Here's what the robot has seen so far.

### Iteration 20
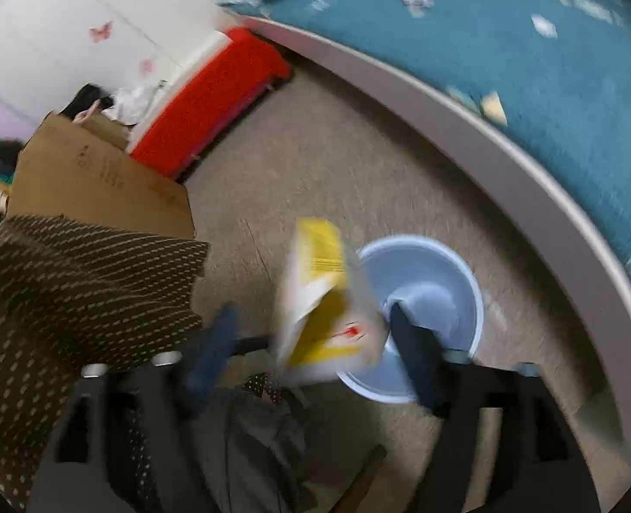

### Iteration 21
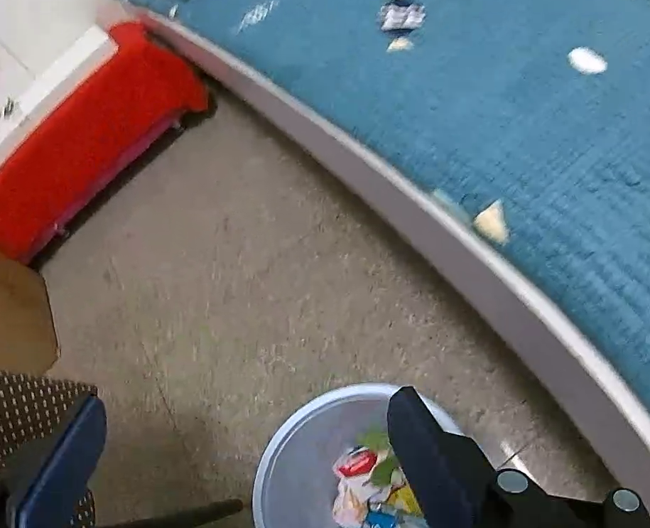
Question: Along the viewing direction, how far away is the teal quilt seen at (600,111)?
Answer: approx. 33.9 cm

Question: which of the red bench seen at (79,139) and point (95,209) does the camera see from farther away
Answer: point (95,209)

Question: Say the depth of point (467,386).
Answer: approx. 68.3 cm

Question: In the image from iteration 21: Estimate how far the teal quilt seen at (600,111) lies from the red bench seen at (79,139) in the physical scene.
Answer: approx. 119.4 cm

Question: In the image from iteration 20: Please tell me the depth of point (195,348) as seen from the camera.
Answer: approx. 7.9 cm

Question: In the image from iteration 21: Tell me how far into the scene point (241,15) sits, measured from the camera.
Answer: approx. 65.4 cm

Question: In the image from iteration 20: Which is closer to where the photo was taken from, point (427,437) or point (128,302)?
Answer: point (128,302)

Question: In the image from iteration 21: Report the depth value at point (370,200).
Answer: approx. 56.1 cm

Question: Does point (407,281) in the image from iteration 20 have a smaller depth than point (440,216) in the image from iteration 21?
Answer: no

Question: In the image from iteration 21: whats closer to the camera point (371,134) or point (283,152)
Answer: point (371,134)

